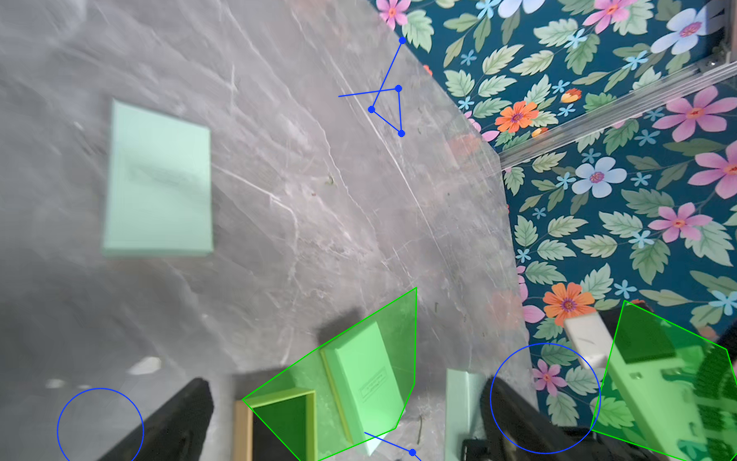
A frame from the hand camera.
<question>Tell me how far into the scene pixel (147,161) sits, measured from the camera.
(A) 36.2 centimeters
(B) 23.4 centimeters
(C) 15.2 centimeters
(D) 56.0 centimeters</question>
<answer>C</answer>
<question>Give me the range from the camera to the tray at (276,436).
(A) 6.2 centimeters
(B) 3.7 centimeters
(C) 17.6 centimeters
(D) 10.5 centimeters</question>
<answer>C</answer>
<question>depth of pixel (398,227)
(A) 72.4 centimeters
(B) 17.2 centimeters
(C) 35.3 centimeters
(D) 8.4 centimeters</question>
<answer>C</answer>
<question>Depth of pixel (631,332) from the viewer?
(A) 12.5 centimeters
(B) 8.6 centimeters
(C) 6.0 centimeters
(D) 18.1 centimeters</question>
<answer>D</answer>
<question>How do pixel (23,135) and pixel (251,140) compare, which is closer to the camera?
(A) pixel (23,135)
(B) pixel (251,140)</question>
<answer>A</answer>
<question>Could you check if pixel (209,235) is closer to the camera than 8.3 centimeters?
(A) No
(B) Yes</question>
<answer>A</answer>
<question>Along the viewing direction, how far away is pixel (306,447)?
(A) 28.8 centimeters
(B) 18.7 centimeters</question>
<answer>B</answer>
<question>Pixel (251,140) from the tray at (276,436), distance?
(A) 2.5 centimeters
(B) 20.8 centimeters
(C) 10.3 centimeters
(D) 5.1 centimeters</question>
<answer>B</answer>
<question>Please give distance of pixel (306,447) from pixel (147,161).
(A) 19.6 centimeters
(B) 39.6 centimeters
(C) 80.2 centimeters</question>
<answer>A</answer>
